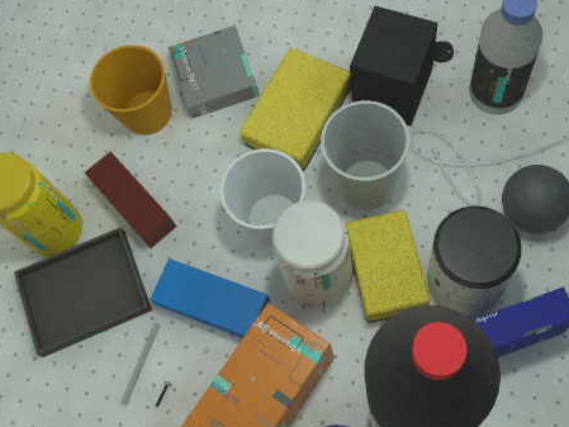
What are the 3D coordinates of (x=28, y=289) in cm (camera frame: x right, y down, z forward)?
(-25.8, 7.6, 82.5)

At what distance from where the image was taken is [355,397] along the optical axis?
2.476 ft

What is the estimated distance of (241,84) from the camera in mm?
854

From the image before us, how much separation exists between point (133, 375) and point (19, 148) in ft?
0.948

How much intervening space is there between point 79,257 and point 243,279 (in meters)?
0.172

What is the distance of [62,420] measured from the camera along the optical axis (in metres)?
0.779

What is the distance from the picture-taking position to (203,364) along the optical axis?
782 millimetres

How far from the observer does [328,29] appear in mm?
896

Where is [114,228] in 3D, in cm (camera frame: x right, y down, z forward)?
(-17.6, 1.5, 84.1)

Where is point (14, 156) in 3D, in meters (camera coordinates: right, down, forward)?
(-0.242, -0.051, 0.728)

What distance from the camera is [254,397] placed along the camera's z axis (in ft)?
2.281

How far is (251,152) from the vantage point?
0.759 meters

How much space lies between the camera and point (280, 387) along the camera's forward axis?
69.6cm

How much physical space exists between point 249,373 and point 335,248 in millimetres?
135

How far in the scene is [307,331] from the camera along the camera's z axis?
2.328ft

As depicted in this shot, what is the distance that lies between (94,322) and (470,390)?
436mm
